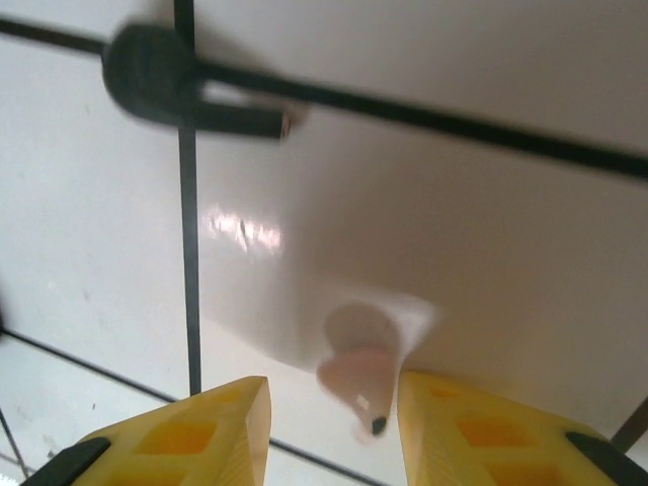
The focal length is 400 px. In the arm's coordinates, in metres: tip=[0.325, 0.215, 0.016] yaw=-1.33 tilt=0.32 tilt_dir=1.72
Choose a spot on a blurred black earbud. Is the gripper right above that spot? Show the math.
Blurred black earbud: pixel (152, 72)
Going straight down, the gripper lands at: (337, 381)
Error right in the picture ≈ -0.028 m
Error up in the picture ≈ 0.069 m
Picture right, in the arm's axes = (cos(yaw), sin(yaw)) = (cos(-1.33), sin(-1.33)) = (0.238, -0.971)
Picture up, in the arm's axes = (-sin(yaw), cos(yaw)) = (0.971, 0.238)
Move = error right × picture right + error up × picture up = -0.028 × (0.238, -0.971) + 0.069 × (0.971, 0.238) = (0.060, 0.044) m
Target = tip + move = (0.325, 0.215) + (0.060, 0.044) = (0.385, 0.259) m
Distance to move = √(0.060² + 0.044²) = 0.074 m
Lined up (within 0.02 m)? 0.074 ≥ 0.02, so no
